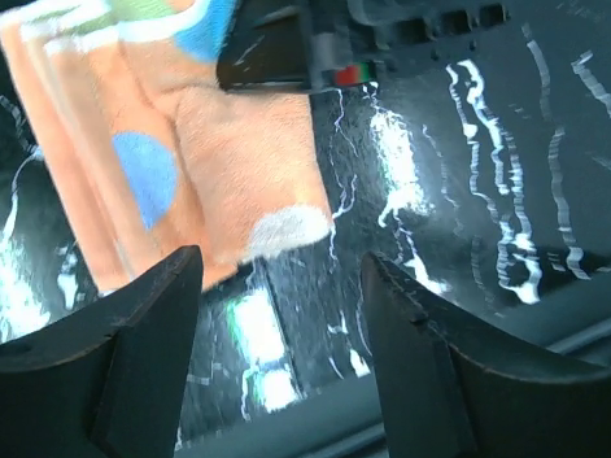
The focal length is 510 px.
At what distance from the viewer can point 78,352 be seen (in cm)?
7.5

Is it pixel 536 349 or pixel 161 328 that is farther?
pixel 161 328

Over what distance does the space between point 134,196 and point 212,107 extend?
0.175ft

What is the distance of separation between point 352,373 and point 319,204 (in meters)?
0.092

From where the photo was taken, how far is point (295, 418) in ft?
0.837

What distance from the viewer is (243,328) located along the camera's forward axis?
24.3 cm

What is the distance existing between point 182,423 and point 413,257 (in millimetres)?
140

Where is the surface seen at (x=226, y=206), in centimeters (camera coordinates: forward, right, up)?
(21.6, -3.4, 1.0)

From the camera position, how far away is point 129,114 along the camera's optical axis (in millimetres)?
220

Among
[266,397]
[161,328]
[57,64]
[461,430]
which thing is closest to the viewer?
[461,430]

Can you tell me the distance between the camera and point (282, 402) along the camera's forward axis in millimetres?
252

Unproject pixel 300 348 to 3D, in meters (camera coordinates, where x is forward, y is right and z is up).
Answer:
(0.252, -0.003, -0.058)

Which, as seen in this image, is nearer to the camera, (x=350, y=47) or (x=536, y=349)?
(x=536, y=349)

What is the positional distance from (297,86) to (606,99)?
0.724ft

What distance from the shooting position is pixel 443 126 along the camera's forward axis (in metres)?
0.266

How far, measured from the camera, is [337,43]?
12.7 cm

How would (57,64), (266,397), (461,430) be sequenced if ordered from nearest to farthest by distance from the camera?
(461,430)
(57,64)
(266,397)

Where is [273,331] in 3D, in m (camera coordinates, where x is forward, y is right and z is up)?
(0.248, -0.016, -0.049)

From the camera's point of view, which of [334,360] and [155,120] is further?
[334,360]

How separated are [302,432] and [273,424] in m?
0.017

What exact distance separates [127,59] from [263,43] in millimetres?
74

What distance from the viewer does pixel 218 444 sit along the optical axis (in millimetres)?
245

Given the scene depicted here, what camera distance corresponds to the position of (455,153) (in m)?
0.270
